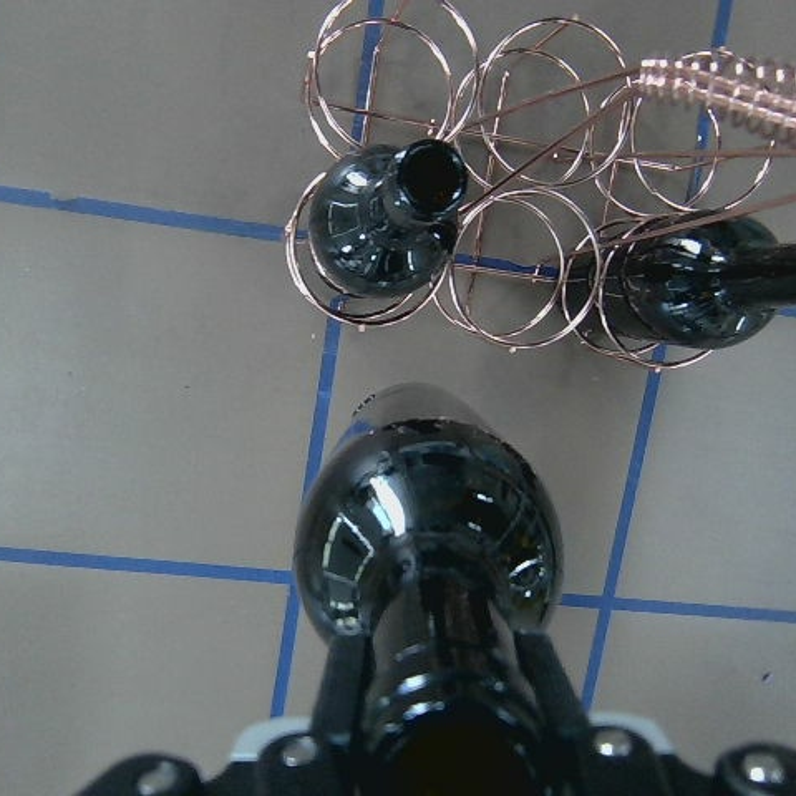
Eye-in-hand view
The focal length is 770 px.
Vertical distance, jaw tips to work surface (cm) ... 38.0
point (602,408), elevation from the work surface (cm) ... 0.0
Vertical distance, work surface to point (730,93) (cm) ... 31.8
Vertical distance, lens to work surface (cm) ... 52.4
